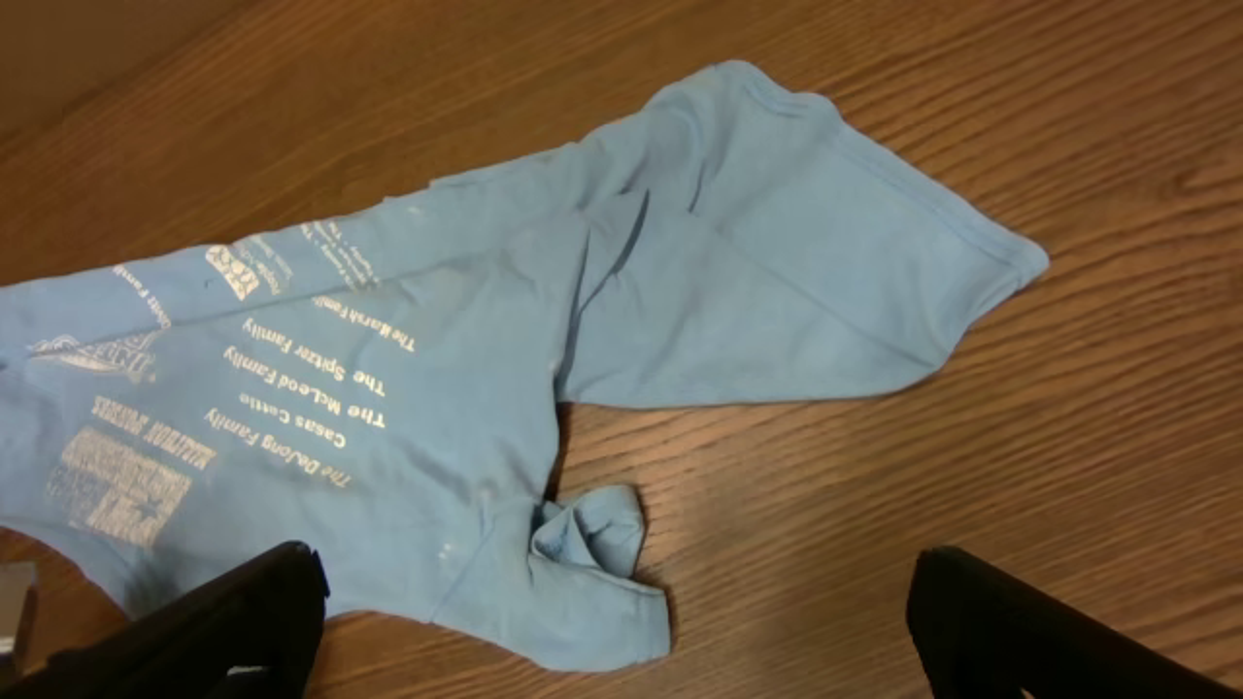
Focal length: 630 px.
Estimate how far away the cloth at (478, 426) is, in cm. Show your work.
Real size ≈ 57.3 cm
Endpoints: (69, 554), (1040, 251)
Size in pixels = sqrt((1040 - 69)^2 + (554 - 251)^2) = 1017 px
Depth = focal length * real size / size in pixels = 630 * 57.3 / 1017 = 35.5 cm
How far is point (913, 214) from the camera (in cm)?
31.5
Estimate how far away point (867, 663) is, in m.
0.282
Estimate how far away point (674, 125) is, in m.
0.352
